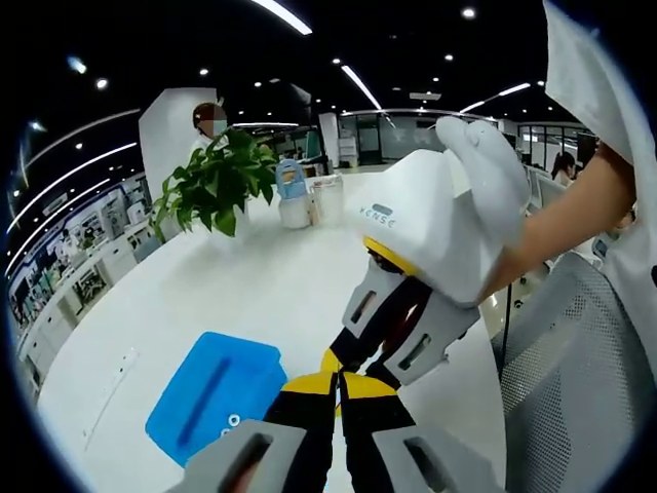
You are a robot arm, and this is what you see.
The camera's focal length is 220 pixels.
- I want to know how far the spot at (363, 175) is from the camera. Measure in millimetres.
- The z-distance from the camera to the spot at (363, 175) is 1368 mm.
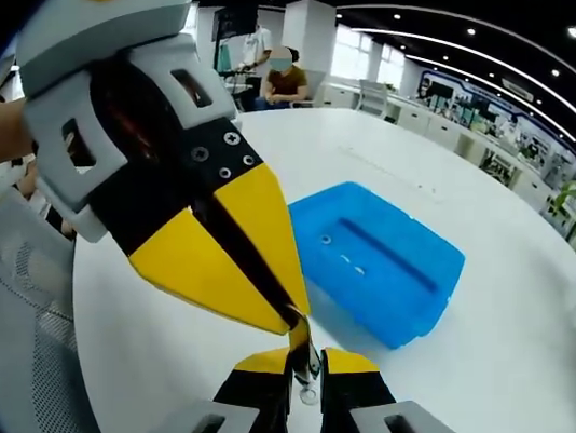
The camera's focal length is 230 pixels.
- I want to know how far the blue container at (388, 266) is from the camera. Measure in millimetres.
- The z-distance from the camera to the blue container at (388, 266) is 236 mm.
